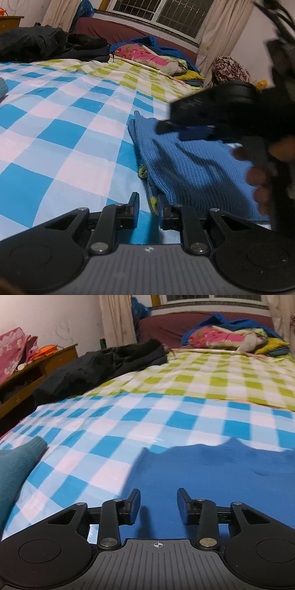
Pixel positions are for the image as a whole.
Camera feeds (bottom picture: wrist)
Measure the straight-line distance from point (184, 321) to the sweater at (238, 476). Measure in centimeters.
Close to 192.9 cm.
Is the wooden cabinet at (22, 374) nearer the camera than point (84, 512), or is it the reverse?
Point (84, 512) is the nearer one.
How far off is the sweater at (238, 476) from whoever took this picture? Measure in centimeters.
The camera is 20.2 cm from the sweater at (238, 476).
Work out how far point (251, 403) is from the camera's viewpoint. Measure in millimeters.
348 mm.
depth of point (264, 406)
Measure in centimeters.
Somewhere near 33.2 cm.
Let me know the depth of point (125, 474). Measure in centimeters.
I'd say 25.1 cm.
